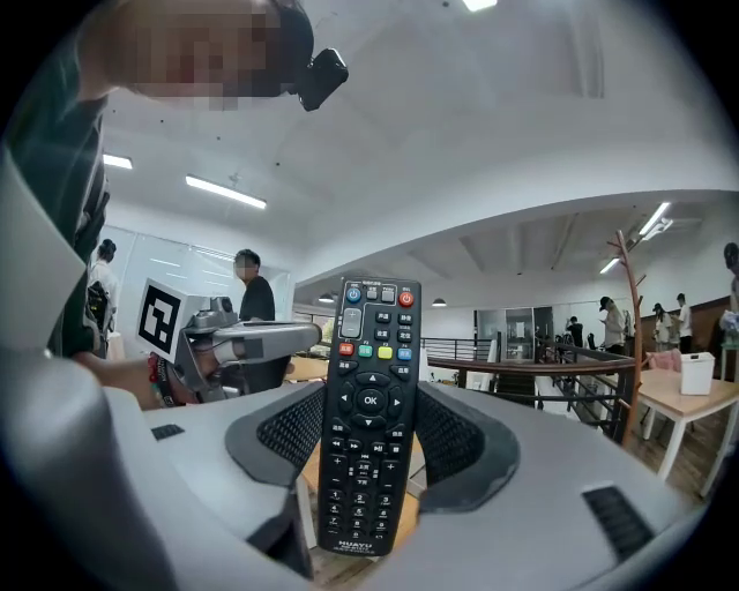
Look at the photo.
- Tell me which of the spot at pixel [449, 163] and the spot at pixel [383, 188] is more distant from the lens.
= spot at pixel [383, 188]
- Tell me which of the spot at pixel [443, 178] and the spot at pixel [520, 232] is more distant from the lens.
= spot at pixel [520, 232]
- Tell me which of the spot at pixel [291, 277] and the spot at pixel [462, 163] is more distant from the lens.
= spot at pixel [291, 277]
- is the spot at pixel [460, 234] further away than 3.5 m from cam
= no
